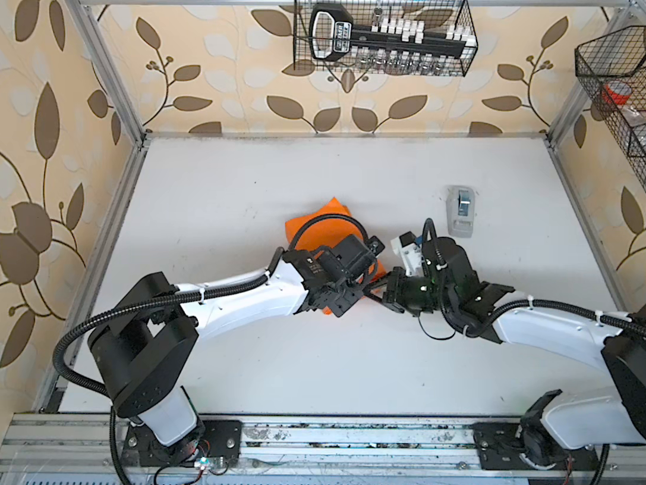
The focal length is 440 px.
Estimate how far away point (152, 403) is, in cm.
46.9
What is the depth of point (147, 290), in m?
0.472
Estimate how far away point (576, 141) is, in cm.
118.6
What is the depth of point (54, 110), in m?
0.916
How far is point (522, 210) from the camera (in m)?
1.058
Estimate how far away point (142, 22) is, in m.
1.005
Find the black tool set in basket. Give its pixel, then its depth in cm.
(332, 36), 86.1 cm
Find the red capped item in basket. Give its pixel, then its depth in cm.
(615, 91), 88.8 cm
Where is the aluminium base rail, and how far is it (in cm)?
(52, 459), 74.2 cm
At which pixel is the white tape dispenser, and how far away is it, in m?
(460, 199), 1.023 m
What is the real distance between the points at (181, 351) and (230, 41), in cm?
78.0
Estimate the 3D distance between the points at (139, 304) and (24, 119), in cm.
59.2
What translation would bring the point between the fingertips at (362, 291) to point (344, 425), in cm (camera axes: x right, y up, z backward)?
-4.0, -22.3, 6.7
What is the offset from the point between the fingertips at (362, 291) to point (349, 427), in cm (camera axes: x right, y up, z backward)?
-3.0, -22.6, 6.9
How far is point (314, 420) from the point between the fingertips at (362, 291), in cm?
24.4
